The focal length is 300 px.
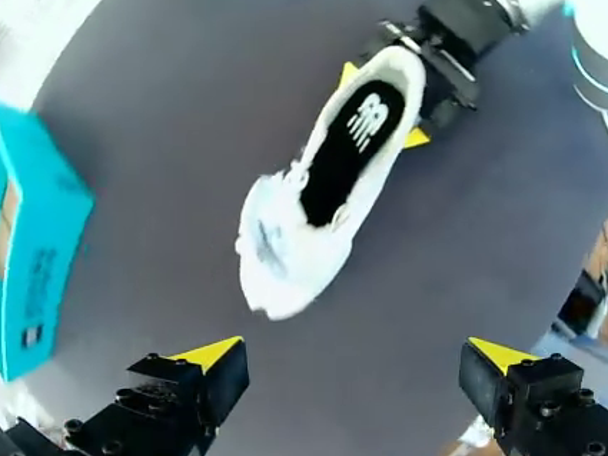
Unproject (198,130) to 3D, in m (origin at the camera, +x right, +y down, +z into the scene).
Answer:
(-0.136, -0.120, 0.351)

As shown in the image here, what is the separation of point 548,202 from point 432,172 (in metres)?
0.181

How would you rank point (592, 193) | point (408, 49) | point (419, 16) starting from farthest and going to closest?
1. point (592, 193)
2. point (408, 49)
3. point (419, 16)

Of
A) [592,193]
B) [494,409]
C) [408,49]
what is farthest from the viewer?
[592,193]

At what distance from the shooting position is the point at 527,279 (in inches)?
12.52

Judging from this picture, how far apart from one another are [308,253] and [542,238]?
0.315 m

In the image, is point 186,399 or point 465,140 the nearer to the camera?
point 186,399

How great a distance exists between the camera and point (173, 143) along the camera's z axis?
35.5 cm

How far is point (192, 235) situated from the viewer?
357 millimetres

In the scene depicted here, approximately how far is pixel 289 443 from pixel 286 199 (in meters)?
0.347

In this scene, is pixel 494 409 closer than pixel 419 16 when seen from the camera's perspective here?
Yes

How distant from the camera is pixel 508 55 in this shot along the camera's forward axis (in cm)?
30.5

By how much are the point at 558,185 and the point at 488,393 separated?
38.8 cm

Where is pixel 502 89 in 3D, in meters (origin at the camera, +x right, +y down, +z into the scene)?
(0.258, -0.191, 0.310)

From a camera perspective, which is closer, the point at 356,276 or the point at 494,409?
the point at 494,409

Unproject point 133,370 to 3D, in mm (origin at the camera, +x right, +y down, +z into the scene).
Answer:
(-53, 41, 73)

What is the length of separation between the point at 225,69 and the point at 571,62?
1.760ft

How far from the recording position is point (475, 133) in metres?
0.318

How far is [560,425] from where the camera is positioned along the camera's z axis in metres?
0.039

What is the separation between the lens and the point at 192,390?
0.075m

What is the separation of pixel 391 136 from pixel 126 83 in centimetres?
38.7

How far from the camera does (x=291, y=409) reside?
0.355 metres

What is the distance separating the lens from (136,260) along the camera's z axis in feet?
1.203
